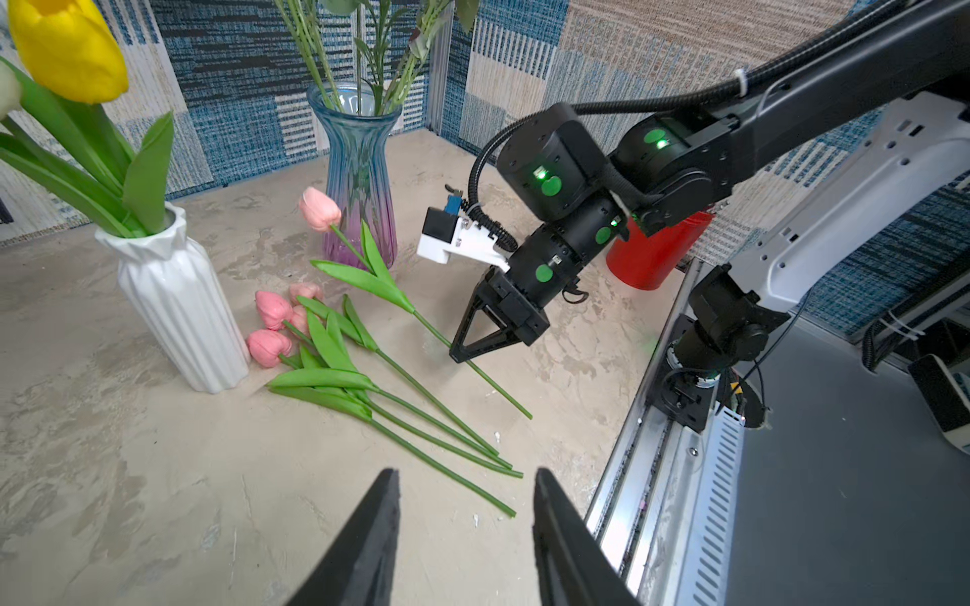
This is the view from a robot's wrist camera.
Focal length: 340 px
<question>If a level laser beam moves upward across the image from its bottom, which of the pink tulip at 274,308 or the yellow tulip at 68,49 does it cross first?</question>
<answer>the pink tulip</answer>
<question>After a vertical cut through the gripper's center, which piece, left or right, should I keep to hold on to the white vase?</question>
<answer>left</answer>
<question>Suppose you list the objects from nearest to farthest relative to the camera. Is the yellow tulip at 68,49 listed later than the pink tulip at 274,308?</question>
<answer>no</answer>
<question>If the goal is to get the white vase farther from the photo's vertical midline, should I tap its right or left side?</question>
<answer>right</answer>
